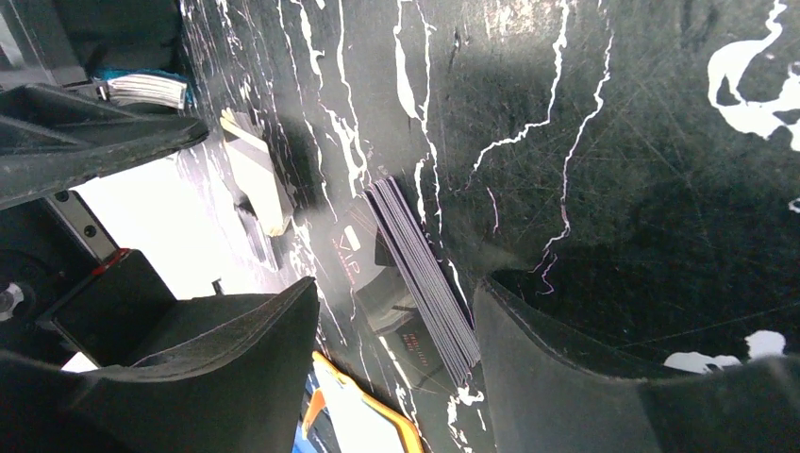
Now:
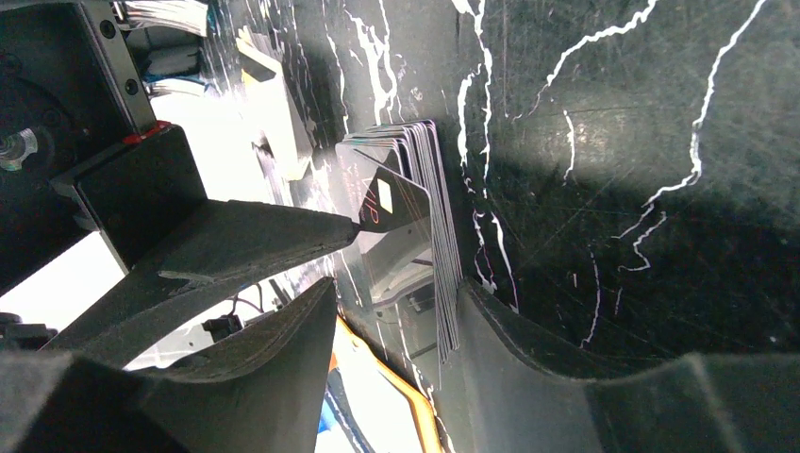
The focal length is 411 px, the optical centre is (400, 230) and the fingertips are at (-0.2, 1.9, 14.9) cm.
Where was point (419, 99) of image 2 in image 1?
[385, 174]
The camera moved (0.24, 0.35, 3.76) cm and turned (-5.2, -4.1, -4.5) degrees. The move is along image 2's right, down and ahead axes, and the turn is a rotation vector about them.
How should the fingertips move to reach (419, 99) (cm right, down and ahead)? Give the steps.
Match in image 1: (385, 174)
Lens distortion: small
Without the rotation = (385, 174) rotated by (5.2, 4.1, 4.5) degrees = (420, 136)
Shift in y = 136 - 99 = 37 px
Pixels from centre = 136 - 230 = -94 px
Depth = (focal length × move down - pixels from centre × move ahead) / shift = (411 × 0.35 - (-94) × 3.76) / 37 = (143.85 - (-353.44)) / 37 = 497.29 / 37 = 13.4 cm
Right of the camera = (x - centre x) × depth / focal length = (419 - 400) × 13.4 / 411 = 0.6 cm
Down from the camera = (y - centre y) × depth / focal length = (99 - 230) × 13.4 / 411 = -4.3 cm
From the fingertips = (right, down, depth) - fingertips = (0.6, -4.3, 13.4) - (-0.2, 1.9, 14.9) = (0.8, -6.2, -1.5) cm
Would closing now pinch that exact spot? no
